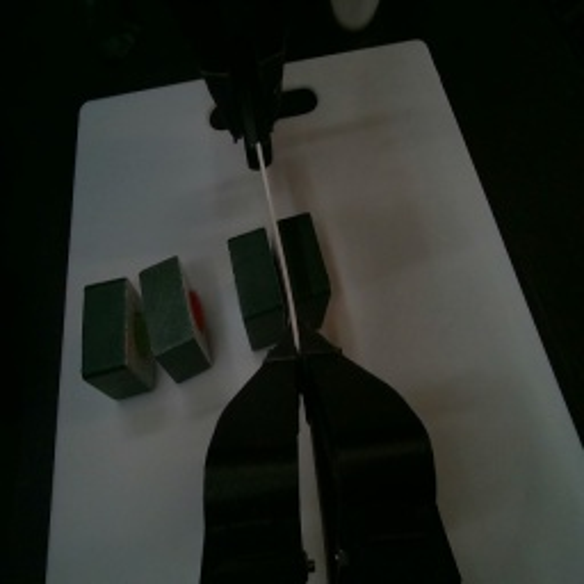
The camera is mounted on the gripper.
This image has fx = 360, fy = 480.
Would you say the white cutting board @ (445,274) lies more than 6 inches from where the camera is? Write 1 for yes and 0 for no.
1
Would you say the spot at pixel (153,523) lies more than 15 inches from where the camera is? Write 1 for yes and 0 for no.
0
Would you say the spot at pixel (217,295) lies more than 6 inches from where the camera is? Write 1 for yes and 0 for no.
1
